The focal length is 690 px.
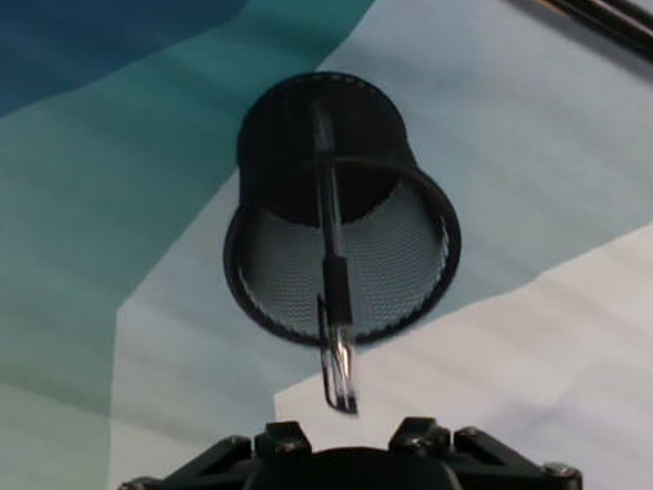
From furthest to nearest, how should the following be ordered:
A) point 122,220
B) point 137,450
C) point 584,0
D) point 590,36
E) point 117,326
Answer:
point 137,450, point 117,326, point 122,220, point 590,36, point 584,0

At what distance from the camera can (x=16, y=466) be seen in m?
0.439

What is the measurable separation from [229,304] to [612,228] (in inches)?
8.61

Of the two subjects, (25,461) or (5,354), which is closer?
(5,354)

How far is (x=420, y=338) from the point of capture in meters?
0.416

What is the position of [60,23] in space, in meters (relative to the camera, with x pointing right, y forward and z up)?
(-0.111, 0.299, 0.093)

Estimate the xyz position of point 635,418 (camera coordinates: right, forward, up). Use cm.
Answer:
(21.5, 47.6, -12.1)

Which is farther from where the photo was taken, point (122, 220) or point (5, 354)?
point (5, 354)

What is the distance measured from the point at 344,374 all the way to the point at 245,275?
0.184ft

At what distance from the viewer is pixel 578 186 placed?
367mm

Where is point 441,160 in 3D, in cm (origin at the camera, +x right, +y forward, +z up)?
(5.9, 35.1, 4.3)

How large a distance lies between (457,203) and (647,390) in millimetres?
214

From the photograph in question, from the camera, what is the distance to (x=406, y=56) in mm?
319

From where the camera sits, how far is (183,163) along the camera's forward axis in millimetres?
339

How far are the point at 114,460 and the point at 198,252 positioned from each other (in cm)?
16.7

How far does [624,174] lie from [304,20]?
0.189m

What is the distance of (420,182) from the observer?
24.5 cm

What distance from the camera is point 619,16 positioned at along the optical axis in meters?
0.303

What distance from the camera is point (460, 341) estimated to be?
1.381 feet

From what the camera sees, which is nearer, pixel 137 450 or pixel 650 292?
pixel 650 292

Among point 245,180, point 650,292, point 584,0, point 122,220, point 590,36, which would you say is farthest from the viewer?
point 650,292

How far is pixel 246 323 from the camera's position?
1.301 ft

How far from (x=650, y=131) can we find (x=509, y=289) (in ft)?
0.376
